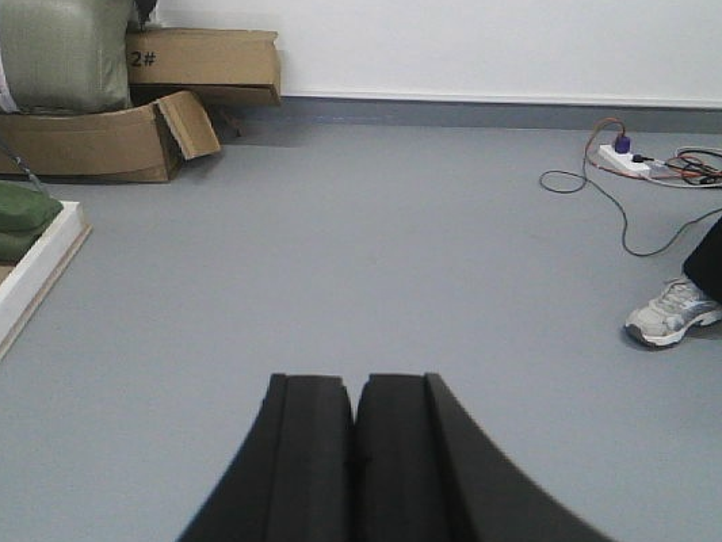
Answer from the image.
**Question:** depth from camera for pixel (580, 220)
Round it.
**Answer:** Its depth is about 2.1 m.

**Question:** Depth to pixel (354, 480), please. Round it.
**Answer:** Estimated at 0.1 m.

**Question:** Tell me by how much pixel (151, 338) is farther from the camera than pixel (669, 533). Round it.
**Answer:** It's 0.4 m deeper.

**Question:** For the log: distance between pixel (580, 220) and pixel (669, 533)? Round it.
**Answer:** My estimate is 1.1 m.

**Question:** closer to camera: pixel (34, 171) or pixel (423, 304)?
**Answer:** Pixel (423, 304) sits closer.

**Question:** Let me know the depth of pixel (585, 292). Round it.
**Answer:** Around 1.7 m.

